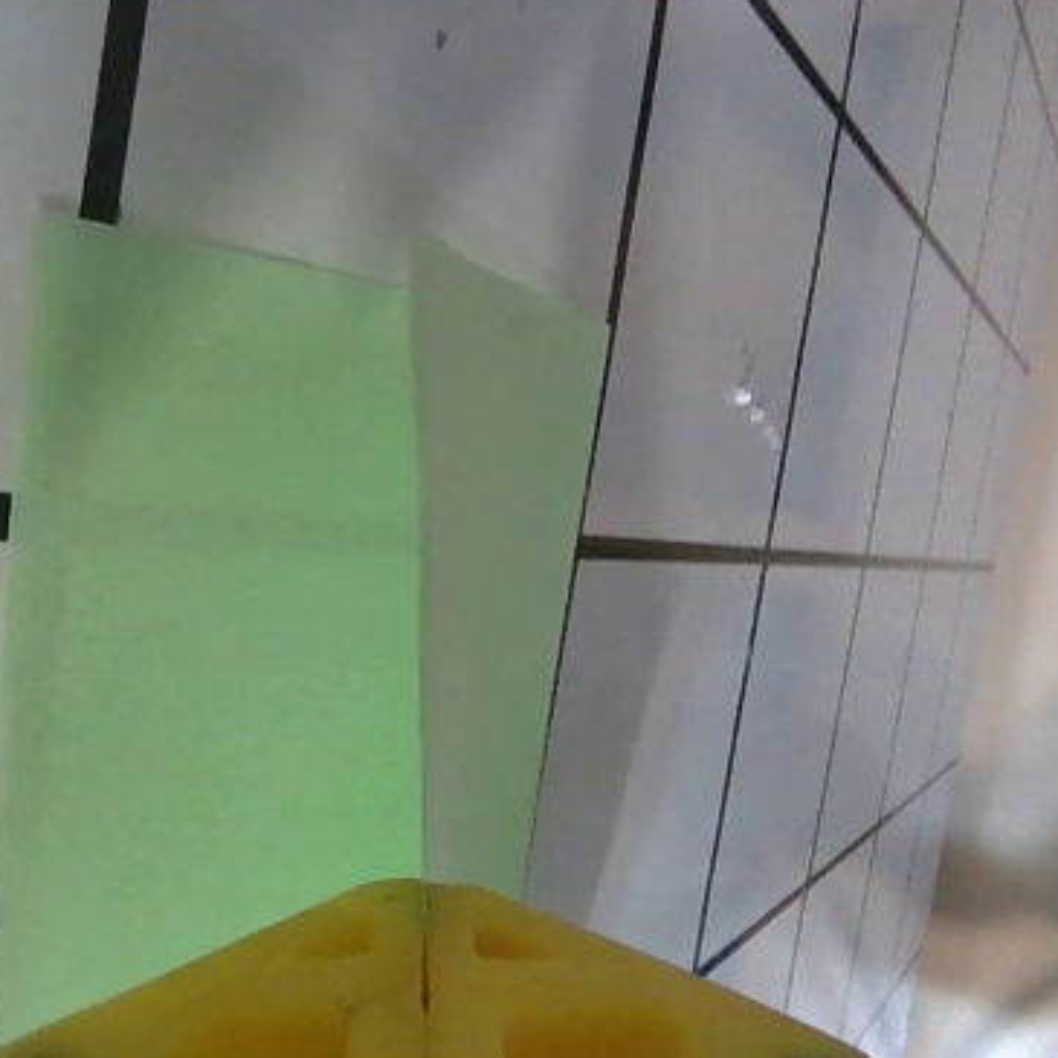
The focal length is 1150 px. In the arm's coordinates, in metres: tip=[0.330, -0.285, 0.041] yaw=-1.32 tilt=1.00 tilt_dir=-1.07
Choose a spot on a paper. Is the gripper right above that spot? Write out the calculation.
Paper: at (227, 662)
Going straight down, the gripper lands at: (147, 835)
Error right in the picture ≈ 0.011 m
Error up in the picture ≈ 0.015 m
Picture right, in the arm's axes = (cos(yaw), sin(yaw)) = (cos(-1.32), sin(-1.32)) = (0.248, -0.969)
Picture up, in the arm's axes = (-sin(yaw), cos(yaw)) = (0.969, 0.248)
Move = error right × picture right + error up × picture up = 0.011 × (0.248, -0.969) + 0.015 × (0.969, 0.248) = (0.017, -0.007) m
New position = tip + move = (0.330, -0.285) + (0.017, -0.007) = (0.347, -0.292) m
Length of the move = √(0.017² + (-0.007)²) = 0.018 m
Lined up (within 0.02 m)? 0.018 < 0.02, so yes
